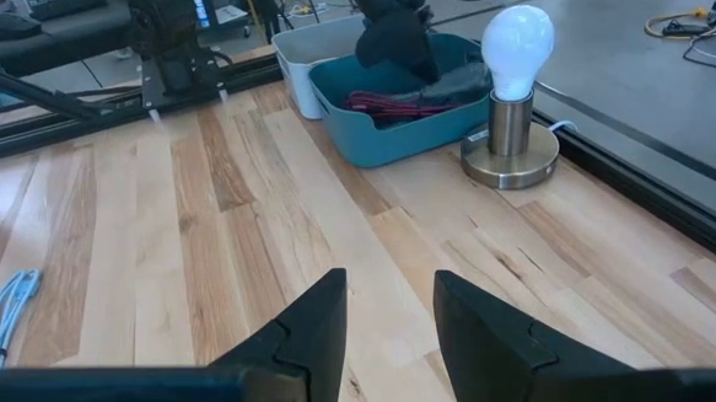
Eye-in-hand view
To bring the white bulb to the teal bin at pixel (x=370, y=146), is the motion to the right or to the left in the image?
left
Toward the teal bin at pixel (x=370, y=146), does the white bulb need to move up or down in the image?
down
